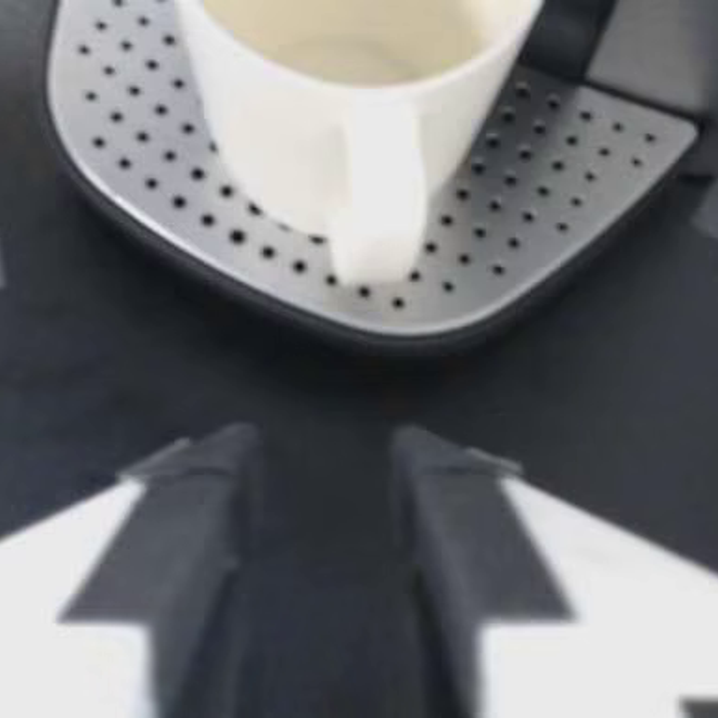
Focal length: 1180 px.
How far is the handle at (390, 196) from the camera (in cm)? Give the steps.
True size ≈ 1.5 cm
Opposite edges: (349, 191), (427, 202)
Apparent size = sqrt((427 - 349)^2 + (202 - 191)^2) = 79 px
Distance = focal length * true size / apparent size = 1180 * 1.5 / 79 = 22.4 cm
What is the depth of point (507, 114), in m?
0.324
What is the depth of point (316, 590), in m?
0.322
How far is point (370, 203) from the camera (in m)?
0.231
